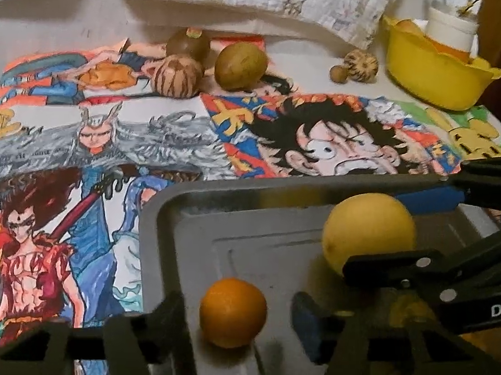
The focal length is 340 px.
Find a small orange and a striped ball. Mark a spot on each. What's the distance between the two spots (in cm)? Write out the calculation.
Small orange: at (233, 312), depth ~ 15.4 cm
Striped ball: at (177, 76), depth ~ 31.9 cm
Offset across the image ~ 19.4 cm
Depth offset = 31.9 - 15.4 = 16.5 cm
Total distance = sqrt(offset across the image**2 + depth offset**2) = sqrt(19.4**2 + 16.5**2) = 25.5 cm
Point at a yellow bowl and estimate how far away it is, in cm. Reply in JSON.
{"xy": [438, 77], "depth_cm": 40.5}
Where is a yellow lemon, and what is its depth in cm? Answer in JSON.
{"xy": [368, 231], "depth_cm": 17.8}
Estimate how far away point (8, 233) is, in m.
0.186
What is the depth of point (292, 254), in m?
0.220
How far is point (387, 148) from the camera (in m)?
0.341
